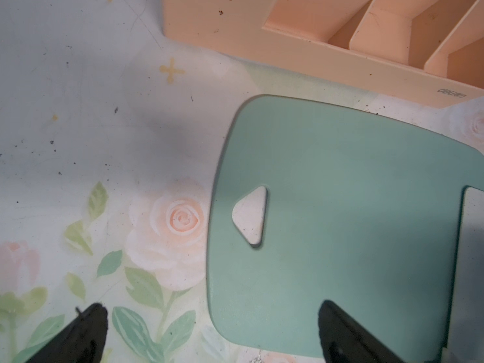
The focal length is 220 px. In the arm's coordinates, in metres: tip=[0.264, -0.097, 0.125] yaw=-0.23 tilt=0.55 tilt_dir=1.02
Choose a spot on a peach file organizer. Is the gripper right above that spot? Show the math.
Peach file organizer: at (422, 37)
Going straight down, the gripper lands at: (191, 234)
Error right in the image ≈ 0.221 m
Error up in the image ≈ 0.179 m
Image right, in the arm's axes = (cos(yaw), sin(yaw)) = (cos(-0.23), sin(-0.23)) = (0.974, -0.228)
Image up, in the arm's axes = (-sin(yaw), cos(yaw)) = (0.228, 0.974)
Move = error right * image right + error up * image up = 0.221 * (0.974, -0.228) + 0.179 * (0.228, 0.974) = (0.256, 0.124) m
New position = tip + move = (0.264, -0.097) + (0.256, 0.124) = (0.520, 0.027) m
Distance to move = sqrt(0.256^2 + 0.124^2) = 0.284 m
Lined up (within 0.02 m)? 0.284 >= 0.02, so no
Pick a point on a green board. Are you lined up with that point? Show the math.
Green board: at (365, 180)
Going straight down, the gripper lands at: (191, 234)
Error right in the image ≈ 0.191 m
Error up in the image ≈ 0.049 m
Image right, in the arm's axes = (cos(yaw), sin(yaw)) = (cos(-0.23), sin(-0.23)) = (0.974, -0.228)
Image up, in the arm's axes = (-sin(yaw), cos(yaw)) = (0.228, 0.974)
Move = error right * image right + error up * image up = 0.191 * (0.974, -0.228) + 0.049 * (0.228, 0.974) = (0.197, 0.004) m
New position = tip + move = (0.264, -0.097) + (0.197, 0.004) = (0.461, -0.093) m
Distance to move = sqrt(0.197^2 + 0.004^2) = 0.197 m
Lined up (within 0.02 m)? 0.197 >= 0.02, so no
